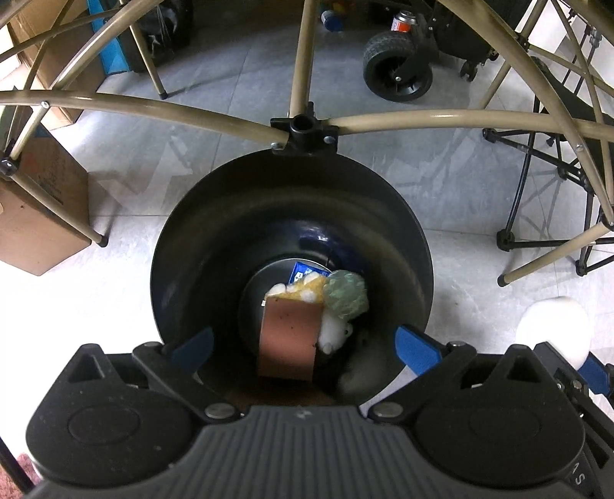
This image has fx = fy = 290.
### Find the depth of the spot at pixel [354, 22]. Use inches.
Somewhere near 29.7 in.

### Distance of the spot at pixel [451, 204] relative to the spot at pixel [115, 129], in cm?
I get 84.7 cm.

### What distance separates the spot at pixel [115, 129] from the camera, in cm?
About 58.7 cm.

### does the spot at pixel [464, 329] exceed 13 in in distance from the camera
yes

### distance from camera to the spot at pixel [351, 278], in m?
Somewhere near 0.362 m.

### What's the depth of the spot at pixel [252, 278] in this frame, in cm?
45.1 cm from the camera.

